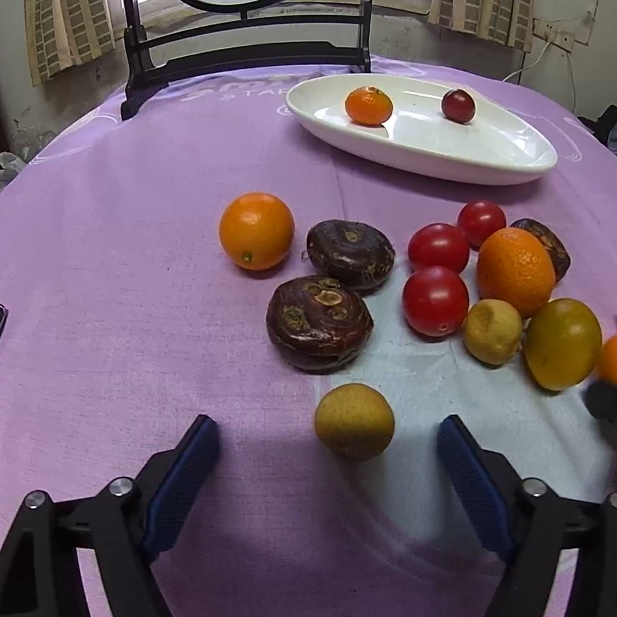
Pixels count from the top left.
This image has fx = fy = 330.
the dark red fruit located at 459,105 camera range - 0.268 m
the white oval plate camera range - 0.179 m
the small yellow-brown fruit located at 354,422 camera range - 0.101 m
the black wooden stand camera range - 0.345 m
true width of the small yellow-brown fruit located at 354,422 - 0.027 m
